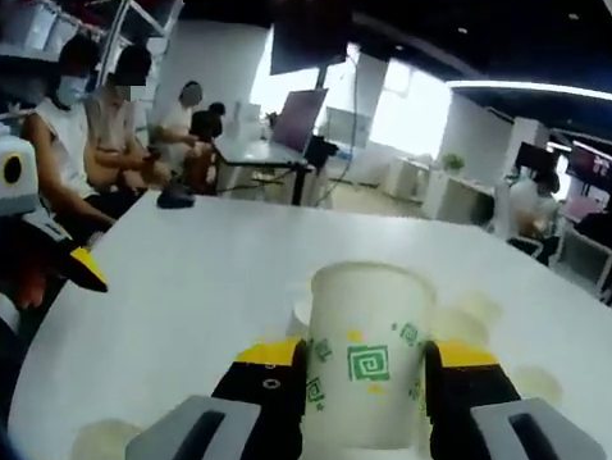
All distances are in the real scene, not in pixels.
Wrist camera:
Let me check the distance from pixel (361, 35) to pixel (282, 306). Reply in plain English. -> The direct distance between pixel (361, 35) and pixel (282, 306) works out to 5.053 metres.
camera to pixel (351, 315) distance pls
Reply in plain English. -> Pixel (351, 315) has a depth from the camera of 0.114 metres.
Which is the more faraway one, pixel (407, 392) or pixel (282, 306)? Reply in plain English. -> Between pixel (407, 392) and pixel (282, 306), the greater distance from the camera belongs to pixel (282, 306).
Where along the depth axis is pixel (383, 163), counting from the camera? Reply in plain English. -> The photo places pixel (383, 163) at a depth of 5.000 metres.
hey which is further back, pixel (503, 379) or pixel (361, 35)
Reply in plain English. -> Of pixel (503, 379) and pixel (361, 35), the more remote from the camera is pixel (361, 35).
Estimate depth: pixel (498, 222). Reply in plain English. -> From the viewpoint of this photo, pixel (498, 222) is 1.791 metres away.
